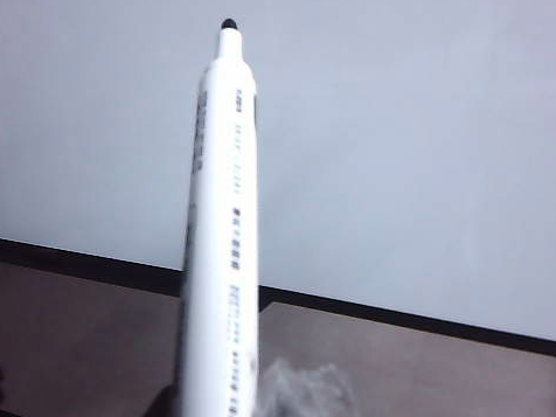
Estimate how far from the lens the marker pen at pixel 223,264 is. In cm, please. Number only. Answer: 10.3
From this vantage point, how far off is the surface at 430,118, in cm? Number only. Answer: 41.2
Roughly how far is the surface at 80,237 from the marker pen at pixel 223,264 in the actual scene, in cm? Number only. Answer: 56.8
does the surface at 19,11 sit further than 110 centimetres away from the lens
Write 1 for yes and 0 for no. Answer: 0
